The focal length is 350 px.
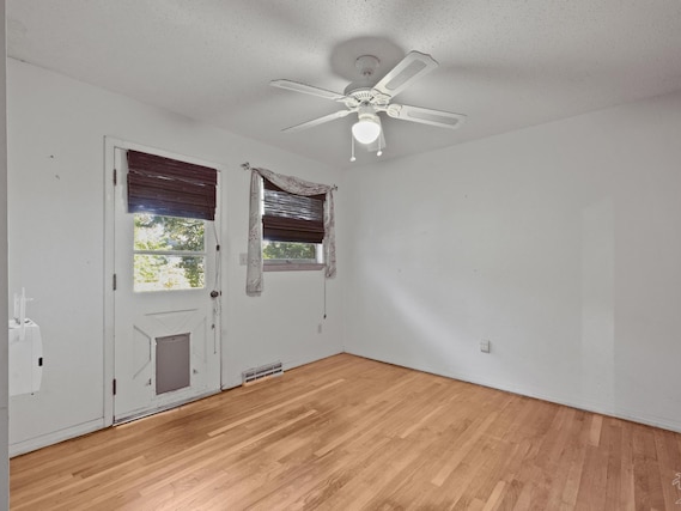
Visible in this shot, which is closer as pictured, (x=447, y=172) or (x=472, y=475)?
(x=472, y=475)

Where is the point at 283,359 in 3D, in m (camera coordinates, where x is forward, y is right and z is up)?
(4.09, -0.65, -1.19)

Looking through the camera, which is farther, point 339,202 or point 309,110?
point 339,202

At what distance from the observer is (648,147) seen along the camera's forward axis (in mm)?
2650

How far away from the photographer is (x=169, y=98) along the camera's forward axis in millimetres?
2888

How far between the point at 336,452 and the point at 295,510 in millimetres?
564

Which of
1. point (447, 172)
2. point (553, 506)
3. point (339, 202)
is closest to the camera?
point (553, 506)

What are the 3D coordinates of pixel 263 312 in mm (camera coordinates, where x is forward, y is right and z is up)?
(3921, -832, -629)

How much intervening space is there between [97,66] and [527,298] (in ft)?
12.7

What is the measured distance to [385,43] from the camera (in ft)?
6.73

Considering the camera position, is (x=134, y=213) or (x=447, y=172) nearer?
(x=134, y=213)

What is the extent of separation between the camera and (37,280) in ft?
8.12

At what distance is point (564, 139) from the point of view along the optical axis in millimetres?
3063

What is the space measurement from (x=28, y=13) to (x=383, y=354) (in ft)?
13.7

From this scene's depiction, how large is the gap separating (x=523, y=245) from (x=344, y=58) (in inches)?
92.4

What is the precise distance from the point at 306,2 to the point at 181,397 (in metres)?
3.17

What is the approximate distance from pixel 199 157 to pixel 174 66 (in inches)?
40.8

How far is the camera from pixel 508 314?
3.39 meters

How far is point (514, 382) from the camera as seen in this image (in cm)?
334

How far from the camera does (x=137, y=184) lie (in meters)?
2.92

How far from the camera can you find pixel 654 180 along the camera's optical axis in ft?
8.59

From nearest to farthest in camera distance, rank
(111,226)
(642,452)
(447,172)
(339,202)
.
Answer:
1. (642,452)
2. (111,226)
3. (447,172)
4. (339,202)

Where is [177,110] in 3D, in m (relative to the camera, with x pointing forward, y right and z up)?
(3.13, -1.40, 1.25)
